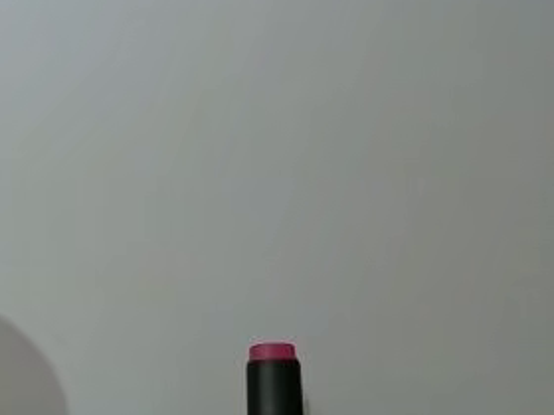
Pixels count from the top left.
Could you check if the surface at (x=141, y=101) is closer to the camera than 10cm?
nope
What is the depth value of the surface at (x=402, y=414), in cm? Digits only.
22.7
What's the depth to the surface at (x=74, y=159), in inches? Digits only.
10.7
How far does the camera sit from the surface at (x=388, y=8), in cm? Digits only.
32.2
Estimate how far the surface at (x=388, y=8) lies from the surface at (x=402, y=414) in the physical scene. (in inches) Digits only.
6.7
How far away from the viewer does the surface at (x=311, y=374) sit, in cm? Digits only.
23.2
